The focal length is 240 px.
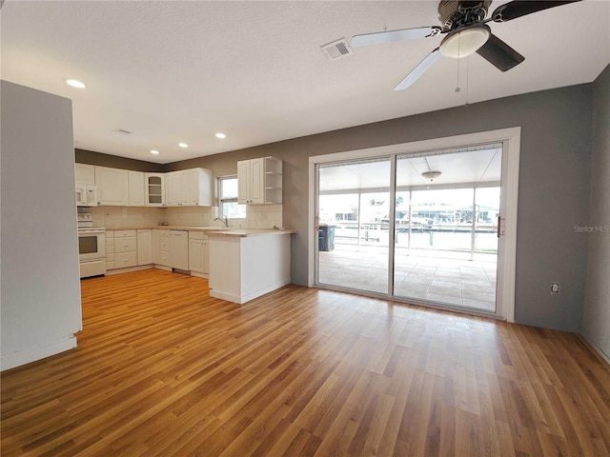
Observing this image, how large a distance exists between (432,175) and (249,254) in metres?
4.63

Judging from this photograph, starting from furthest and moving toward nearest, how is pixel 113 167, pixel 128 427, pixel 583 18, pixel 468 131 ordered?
pixel 113 167 → pixel 468 131 → pixel 583 18 → pixel 128 427

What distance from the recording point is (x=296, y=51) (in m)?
1.95

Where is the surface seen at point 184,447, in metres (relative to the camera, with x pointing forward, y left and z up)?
(1.22, 0.62, -1.14)

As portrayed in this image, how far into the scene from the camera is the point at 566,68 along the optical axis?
2.16 metres

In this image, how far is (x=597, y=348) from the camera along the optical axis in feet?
7.02

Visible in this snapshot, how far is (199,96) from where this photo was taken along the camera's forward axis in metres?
2.72

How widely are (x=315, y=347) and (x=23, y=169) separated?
2.88m

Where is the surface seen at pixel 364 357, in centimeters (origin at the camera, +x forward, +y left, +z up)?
(206, -52, -113)

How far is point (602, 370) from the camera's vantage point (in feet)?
6.12

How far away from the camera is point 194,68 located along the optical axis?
2.18 m

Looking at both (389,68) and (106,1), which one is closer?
(106,1)

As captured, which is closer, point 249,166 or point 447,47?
point 447,47

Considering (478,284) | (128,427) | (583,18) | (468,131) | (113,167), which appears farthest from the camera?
(113,167)

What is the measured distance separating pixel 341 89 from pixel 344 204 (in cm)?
497

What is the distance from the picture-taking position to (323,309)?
310cm

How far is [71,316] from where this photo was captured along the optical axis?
216cm

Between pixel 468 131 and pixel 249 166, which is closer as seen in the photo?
pixel 468 131

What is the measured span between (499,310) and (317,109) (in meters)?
3.36

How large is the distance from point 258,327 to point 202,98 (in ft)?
8.90

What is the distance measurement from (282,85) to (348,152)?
1552 millimetres

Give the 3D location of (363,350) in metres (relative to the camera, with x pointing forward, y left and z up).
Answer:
(2.16, -0.54, -1.12)

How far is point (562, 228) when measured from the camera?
252 centimetres
